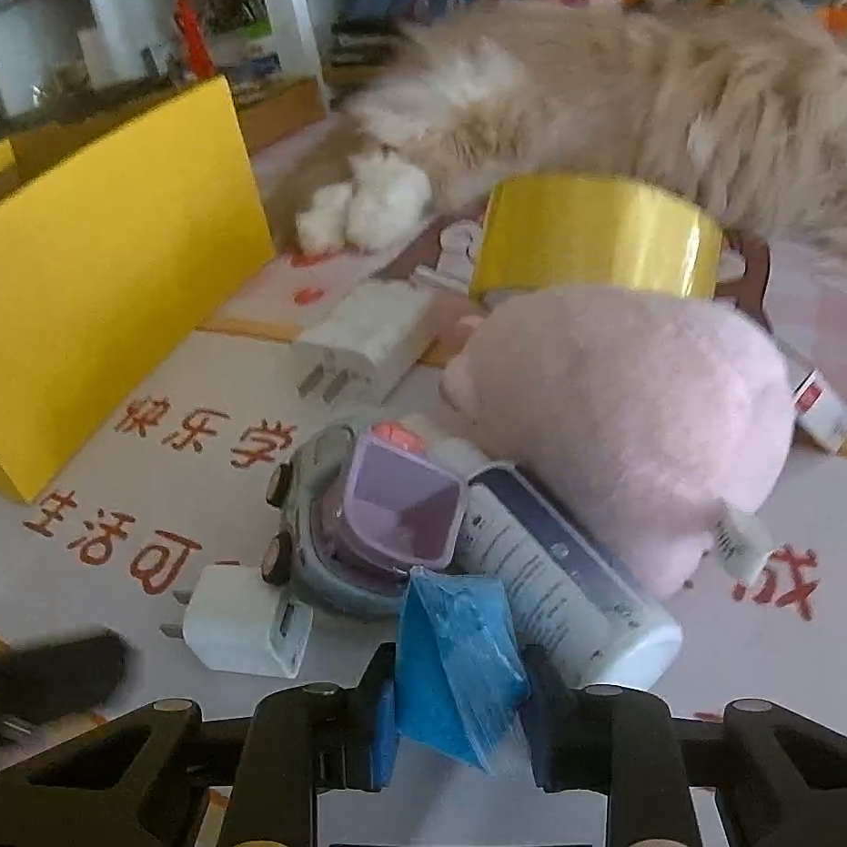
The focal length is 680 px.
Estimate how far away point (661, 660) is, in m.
0.159
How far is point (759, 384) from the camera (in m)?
0.158
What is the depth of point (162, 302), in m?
0.306
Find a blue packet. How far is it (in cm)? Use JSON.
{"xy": [461, 668], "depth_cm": 10.9}
